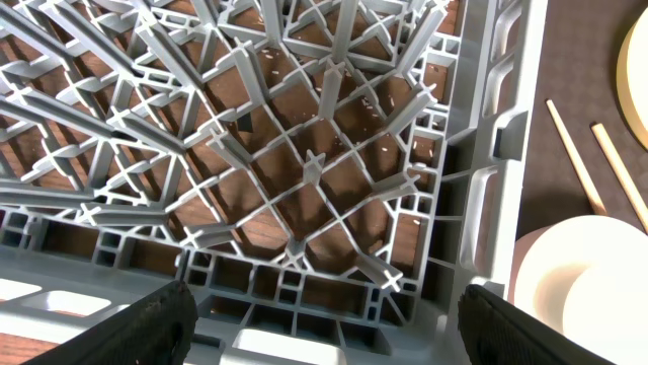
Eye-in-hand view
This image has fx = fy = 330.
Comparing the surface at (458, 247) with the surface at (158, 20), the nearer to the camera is the surface at (458, 247).
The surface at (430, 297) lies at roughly 24cm from the camera.
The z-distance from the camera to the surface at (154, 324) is 8cm.
